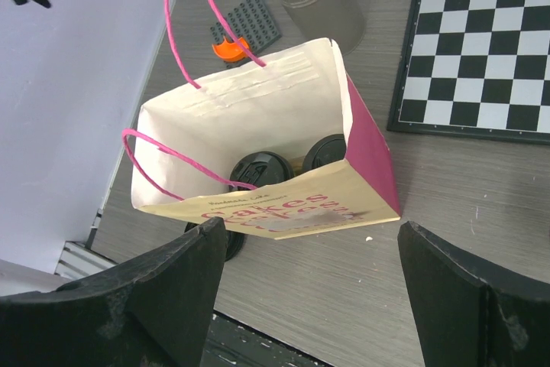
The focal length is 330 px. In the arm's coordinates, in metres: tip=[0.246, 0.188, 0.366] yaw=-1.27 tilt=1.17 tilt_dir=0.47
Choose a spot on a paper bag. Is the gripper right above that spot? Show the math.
Paper bag: pixel (271, 107)
Spot straight below the gripper: (409, 259)
Error right in the image ≈ -0.114 m
Error up in the image ≈ 0.160 m
Image right, in the arm's axes = (cos(yaw), sin(yaw)) = (cos(-1.27), sin(-1.27)) = (0.296, -0.955)
Image up, in the arm's axes = (-sin(yaw), cos(yaw)) = (0.955, 0.296)
Move = error right × image right + error up × image up = -0.114 × (0.296, -0.955) + 0.160 × (0.955, 0.296) = (0.119, 0.156) m
Goal = tip + move = (0.246, 0.188) + (0.119, 0.156) = (0.365, 0.344) m
Distance to move = √(0.119² + 0.156²) = 0.196 m
Lined up (within 0.02 m)? 0.196 ≥ 0.02, so no
